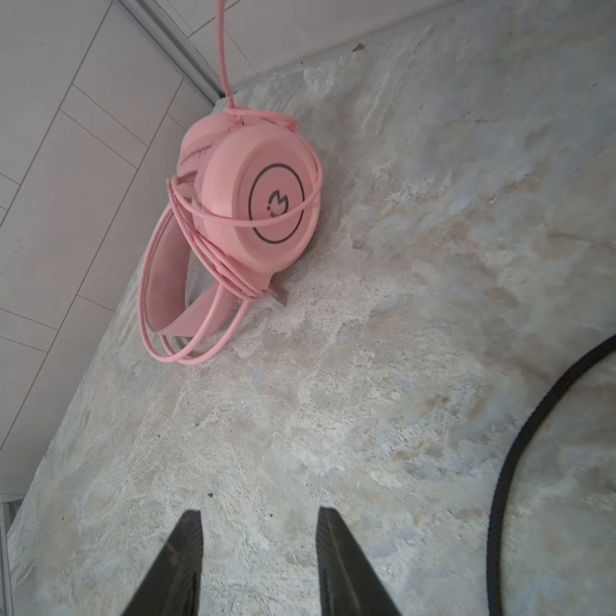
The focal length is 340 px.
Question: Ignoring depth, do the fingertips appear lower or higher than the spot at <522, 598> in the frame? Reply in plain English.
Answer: The fingertips are higher in the frame.

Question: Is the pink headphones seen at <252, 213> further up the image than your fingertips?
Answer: Yes.

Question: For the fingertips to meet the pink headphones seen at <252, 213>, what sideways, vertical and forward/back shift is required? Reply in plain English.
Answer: Reaching the pink headphones seen at <252, 213> means the fingers travel 0.1 cm left, 4.8 cm up and 18.9 cm forward.

